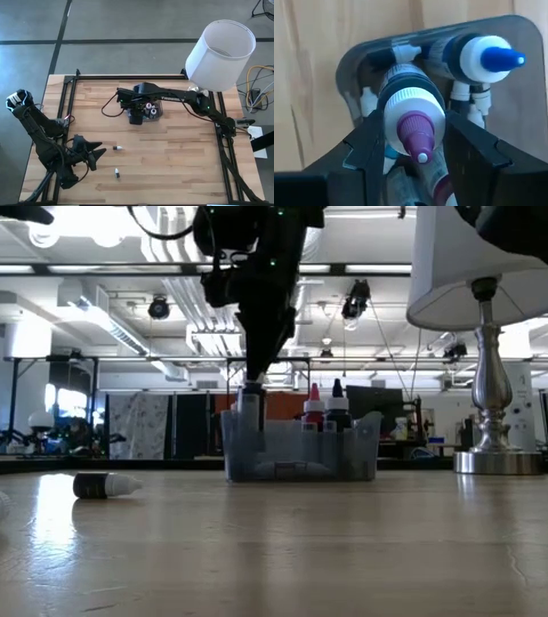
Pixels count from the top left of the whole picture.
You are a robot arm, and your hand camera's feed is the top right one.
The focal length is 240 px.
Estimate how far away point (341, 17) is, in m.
0.22
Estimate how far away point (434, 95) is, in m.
0.12
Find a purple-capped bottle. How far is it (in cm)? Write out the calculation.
Pixel: (415, 124)
Edges: (384, 113), (444, 113)
Apparent size = 444 - 384 = 60 px
Actual size ≈ 2.5 cm
Depth = focal length × actual size / apparent size = 240 × 2.5 / 60 = 10.0 cm
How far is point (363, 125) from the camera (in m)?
0.09
